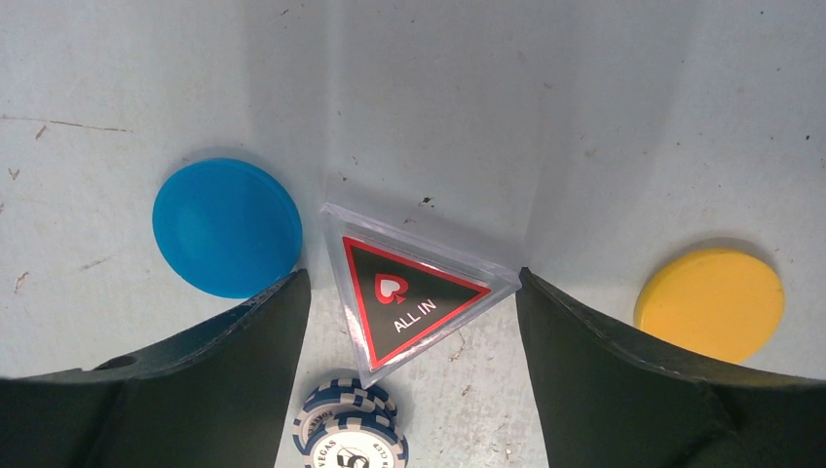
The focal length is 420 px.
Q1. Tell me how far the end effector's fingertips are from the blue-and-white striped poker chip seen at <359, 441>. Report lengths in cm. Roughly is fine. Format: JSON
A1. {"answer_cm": 7}

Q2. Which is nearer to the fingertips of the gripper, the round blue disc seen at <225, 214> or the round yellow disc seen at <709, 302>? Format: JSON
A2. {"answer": "round blue disc"}

